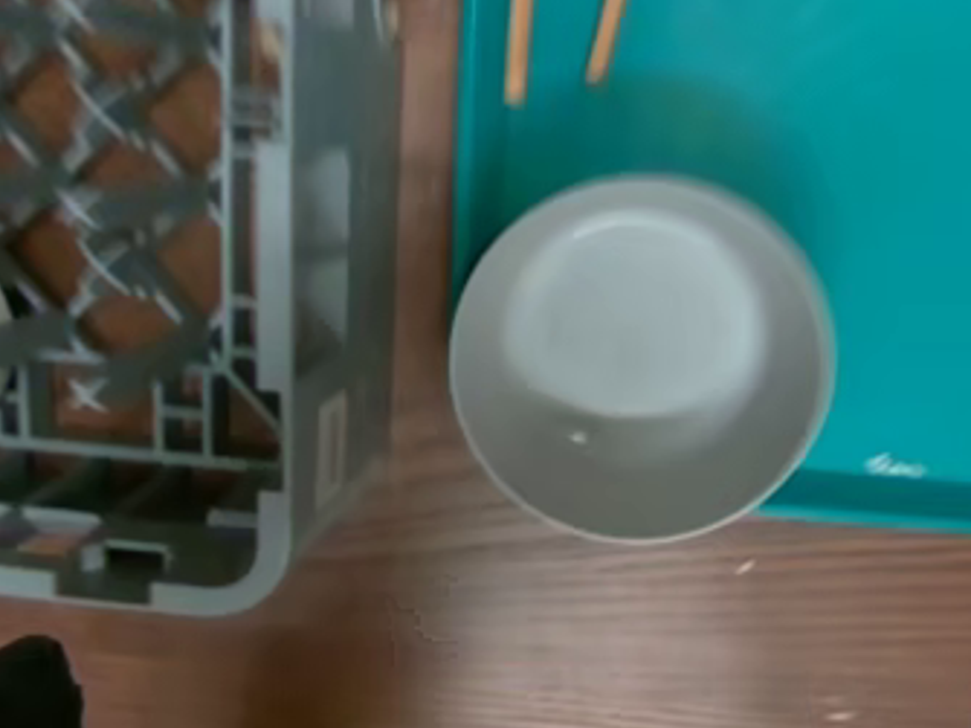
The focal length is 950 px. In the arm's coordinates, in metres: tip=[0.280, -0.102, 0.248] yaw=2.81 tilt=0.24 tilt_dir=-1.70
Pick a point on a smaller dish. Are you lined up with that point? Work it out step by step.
Smaller dish: pixel (639, 337)
Going straight down, the gripper lands at: (564, 300)
Error right in the picture ~ 0.027 m
Error up in the picture ~ -0.014 m
Picture right, in the arm's axes = (cos(yaw), sin(yaw)) = (cos(2.81), sin(2.81)) = (-0.946, 0.326)
Picture up, in the arm's axes = (-sin(yaw), cos(yaw)) = (-0.326, -0.946)
Move = error right * picture right + error up * picture up = 0.027 * (-0.946, 0.326) + (-0.014) * (-0.326, -0.946) = (-0.021, 0.022) m
Target = tip + move = (0.280, -0.102) + (-0.021, 0.022) = (0.259, -0.080) m
Distance to move = sqrt((-0.021)**2 + 0.022**2) = 0.030 m
Lined up (within 0.02 m)? 0.030 >= 0.02, so no
